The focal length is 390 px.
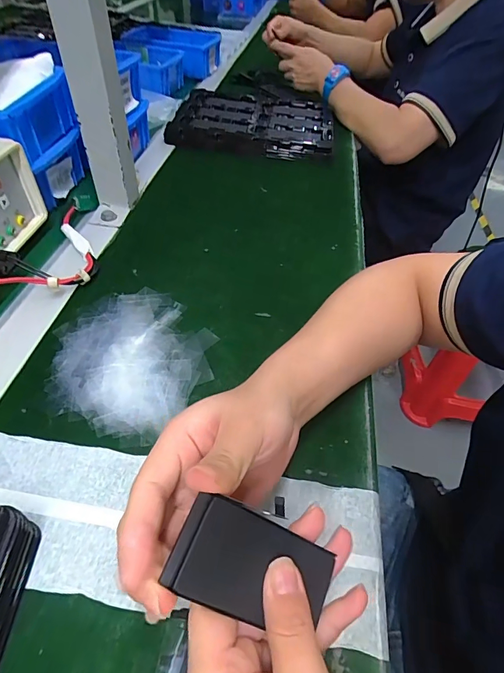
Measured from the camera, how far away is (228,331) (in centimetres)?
37.2

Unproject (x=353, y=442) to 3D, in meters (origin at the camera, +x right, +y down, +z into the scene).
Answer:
(0.081, 0.085, 0.304)

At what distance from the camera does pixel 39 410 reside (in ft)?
1.009

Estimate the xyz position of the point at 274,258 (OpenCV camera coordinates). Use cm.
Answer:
(2.8, -9.2, 45.3)

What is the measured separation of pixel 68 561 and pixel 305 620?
164 mm

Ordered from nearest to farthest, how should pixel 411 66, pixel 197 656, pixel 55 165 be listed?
pixel 197 656 → pixel 55 165 → pixel 411 66

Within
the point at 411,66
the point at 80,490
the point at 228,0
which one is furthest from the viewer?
the point at 228,0

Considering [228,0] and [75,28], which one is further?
[228,0]

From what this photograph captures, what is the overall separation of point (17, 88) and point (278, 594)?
535 mm

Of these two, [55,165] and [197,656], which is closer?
[197,656]

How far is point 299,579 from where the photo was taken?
16.5 cm

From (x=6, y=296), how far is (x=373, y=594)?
40.8cm

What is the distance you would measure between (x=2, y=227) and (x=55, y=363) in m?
0.168

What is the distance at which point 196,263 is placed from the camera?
1.451 ft

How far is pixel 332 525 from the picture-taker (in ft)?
0.854

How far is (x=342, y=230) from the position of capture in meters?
0.492

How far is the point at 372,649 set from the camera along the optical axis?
0.217m

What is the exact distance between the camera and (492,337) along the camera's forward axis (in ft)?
0.874

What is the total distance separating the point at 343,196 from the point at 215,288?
0.268 meters

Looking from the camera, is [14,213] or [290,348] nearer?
[290,348]

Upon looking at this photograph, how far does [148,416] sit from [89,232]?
0.259 meters

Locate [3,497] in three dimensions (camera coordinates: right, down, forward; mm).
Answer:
(-167, 108, 265)

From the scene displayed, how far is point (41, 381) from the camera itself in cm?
32.2
